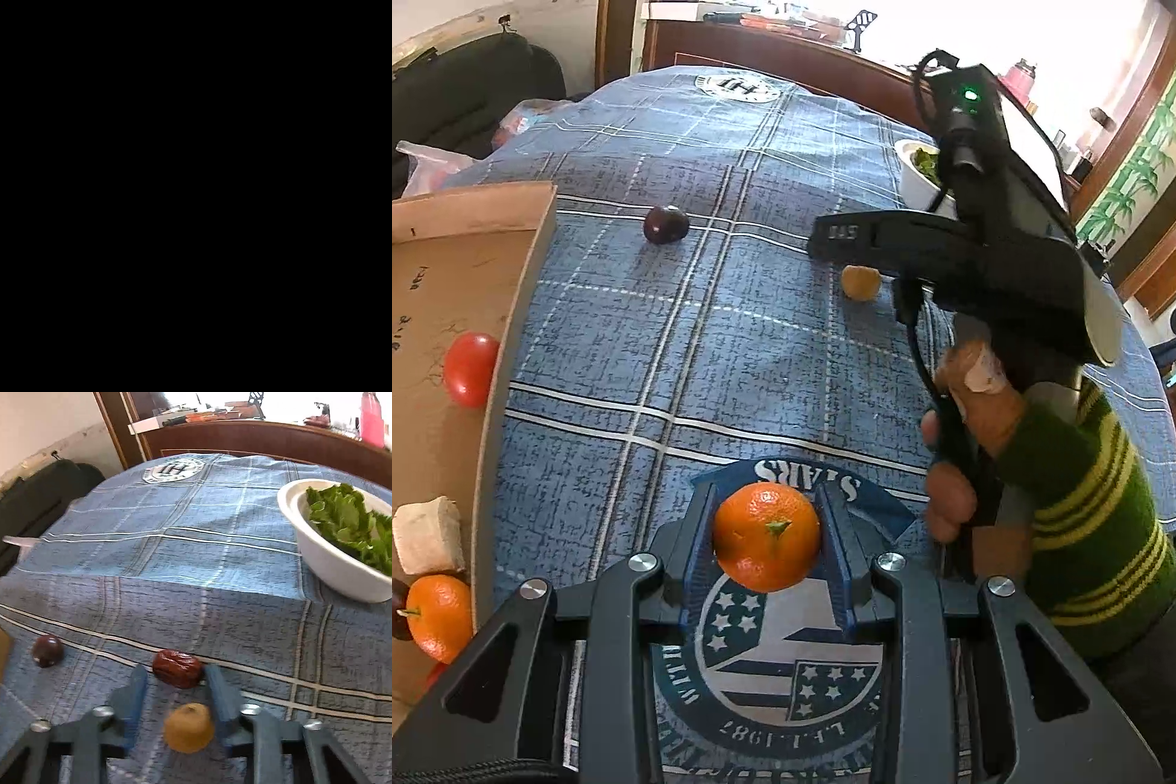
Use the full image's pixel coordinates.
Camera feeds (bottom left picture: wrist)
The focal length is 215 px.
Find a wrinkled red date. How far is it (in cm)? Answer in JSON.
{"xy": [176, 669], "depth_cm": 11.9}
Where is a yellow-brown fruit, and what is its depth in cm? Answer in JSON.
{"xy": [188, 727], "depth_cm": 9.4}
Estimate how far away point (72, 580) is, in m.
0.190
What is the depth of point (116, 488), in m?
0.356
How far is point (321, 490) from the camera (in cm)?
13.4
